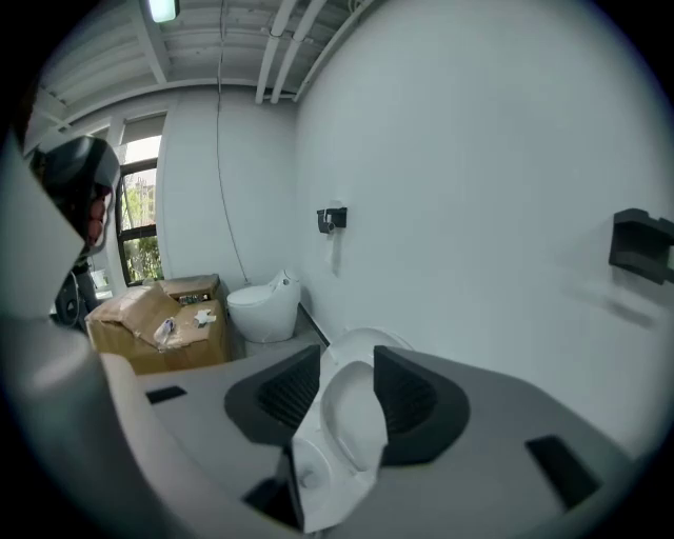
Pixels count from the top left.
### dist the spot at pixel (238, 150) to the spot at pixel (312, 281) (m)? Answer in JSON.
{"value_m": 1.63}

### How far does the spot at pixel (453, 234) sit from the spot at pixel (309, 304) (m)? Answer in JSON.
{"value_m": 1.45}

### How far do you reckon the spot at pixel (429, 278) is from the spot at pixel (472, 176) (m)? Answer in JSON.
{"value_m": 0.32}

